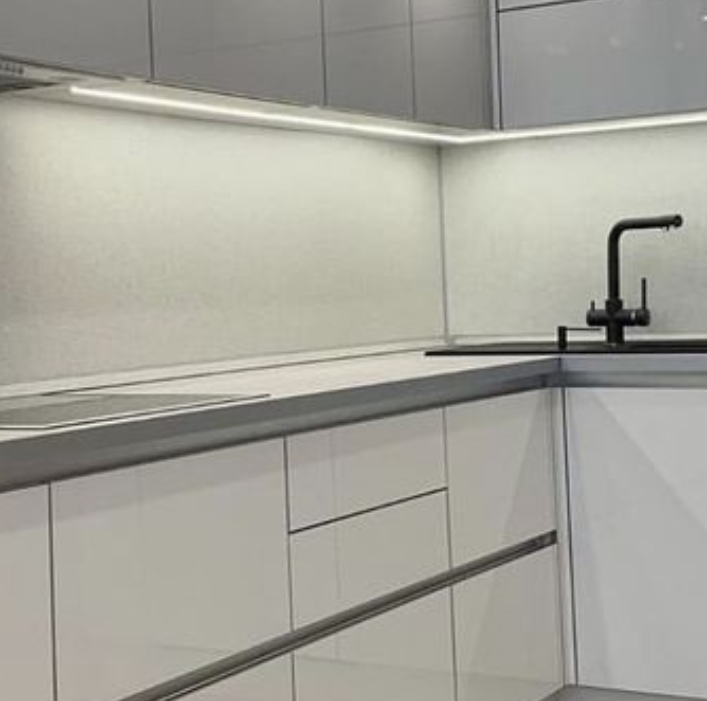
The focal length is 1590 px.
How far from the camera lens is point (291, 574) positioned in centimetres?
271

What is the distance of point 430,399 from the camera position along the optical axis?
10.4 feet

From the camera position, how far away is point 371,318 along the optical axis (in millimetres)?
4229

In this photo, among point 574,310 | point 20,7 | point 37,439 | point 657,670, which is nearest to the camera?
point 37,439

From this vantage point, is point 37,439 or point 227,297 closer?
point 37,439

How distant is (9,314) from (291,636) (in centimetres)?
84

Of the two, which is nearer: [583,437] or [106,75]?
[106,75]

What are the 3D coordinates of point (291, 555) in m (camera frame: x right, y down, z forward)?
(-0.11, 0.35, 2.72)

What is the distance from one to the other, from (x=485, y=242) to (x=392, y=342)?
447mm

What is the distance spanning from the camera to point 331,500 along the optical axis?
284 cm

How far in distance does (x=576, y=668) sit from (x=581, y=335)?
3.42 ft

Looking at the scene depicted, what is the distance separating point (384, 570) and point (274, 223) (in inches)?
44.9

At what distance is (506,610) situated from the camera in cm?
347

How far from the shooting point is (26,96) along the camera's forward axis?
3039 millimetres

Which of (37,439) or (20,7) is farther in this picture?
(20,7)

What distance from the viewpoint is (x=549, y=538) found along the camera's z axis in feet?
12.1

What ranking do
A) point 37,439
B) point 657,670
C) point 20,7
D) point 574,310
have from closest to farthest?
point 37,439, point 20,7, point 657,670, point 574,310

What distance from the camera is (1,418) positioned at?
2455mm

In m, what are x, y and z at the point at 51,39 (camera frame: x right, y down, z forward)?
(-0.50, -0.52, 2.62)

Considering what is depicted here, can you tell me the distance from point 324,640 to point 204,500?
44 centimetres

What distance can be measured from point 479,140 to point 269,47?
1.37m

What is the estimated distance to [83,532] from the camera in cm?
226

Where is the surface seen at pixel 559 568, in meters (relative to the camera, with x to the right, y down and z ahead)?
(0.48, 0.51, 3.74)
